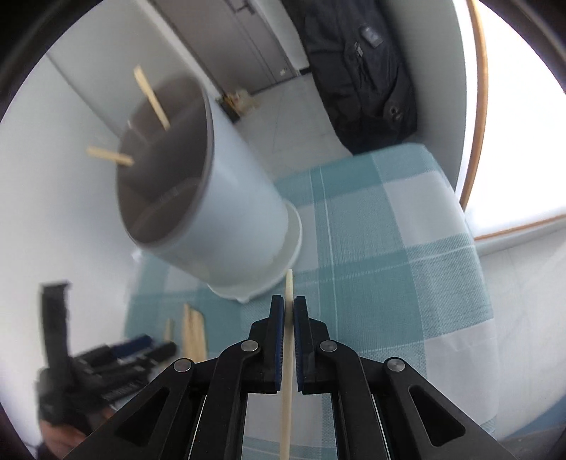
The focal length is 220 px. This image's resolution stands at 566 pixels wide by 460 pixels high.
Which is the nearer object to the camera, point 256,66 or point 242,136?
point 242,136

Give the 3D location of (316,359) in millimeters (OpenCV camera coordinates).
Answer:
(10, 44, 75)

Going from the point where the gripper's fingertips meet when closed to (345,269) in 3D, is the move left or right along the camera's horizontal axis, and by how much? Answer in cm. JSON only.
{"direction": "right", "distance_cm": 4.7}

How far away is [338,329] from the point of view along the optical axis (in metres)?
0.158

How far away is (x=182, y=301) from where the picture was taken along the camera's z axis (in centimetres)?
24.8

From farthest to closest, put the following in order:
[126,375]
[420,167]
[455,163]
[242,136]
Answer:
[242,136]
[455,163]
[420,167]
[126,375]

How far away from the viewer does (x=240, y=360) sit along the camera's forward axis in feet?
0.233

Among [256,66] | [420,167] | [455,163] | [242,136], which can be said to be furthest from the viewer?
[256,66]

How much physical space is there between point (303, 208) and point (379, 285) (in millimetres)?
120

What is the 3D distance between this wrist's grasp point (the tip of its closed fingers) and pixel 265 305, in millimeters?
75

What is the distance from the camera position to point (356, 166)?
0.237 meters

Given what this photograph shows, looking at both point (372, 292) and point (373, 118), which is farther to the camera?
point (373, 118)

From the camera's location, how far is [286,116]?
1324 mm

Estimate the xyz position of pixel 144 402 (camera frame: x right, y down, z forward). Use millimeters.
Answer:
(-46, 50, 44)

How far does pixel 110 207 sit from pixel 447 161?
1.316 m

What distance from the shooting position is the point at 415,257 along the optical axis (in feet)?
0.518

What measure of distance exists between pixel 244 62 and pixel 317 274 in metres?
2.481

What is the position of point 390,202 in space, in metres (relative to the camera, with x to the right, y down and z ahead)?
(0.099, -0.042, 0.194)

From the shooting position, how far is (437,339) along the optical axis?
0.119 meters

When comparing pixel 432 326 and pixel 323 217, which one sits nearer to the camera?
pixel 432 326

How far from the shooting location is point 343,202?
0.220 metres

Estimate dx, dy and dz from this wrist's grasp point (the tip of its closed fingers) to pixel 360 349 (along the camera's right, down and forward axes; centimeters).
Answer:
(5.2, 4.0, 1.3)

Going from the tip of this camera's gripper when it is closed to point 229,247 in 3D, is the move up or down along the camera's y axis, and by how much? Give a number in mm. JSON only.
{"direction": "up", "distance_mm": 35}

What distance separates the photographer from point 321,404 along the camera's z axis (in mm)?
131

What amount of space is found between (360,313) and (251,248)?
0.325 ft

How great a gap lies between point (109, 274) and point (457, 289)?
1.209m

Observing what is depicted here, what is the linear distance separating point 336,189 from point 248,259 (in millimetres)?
127
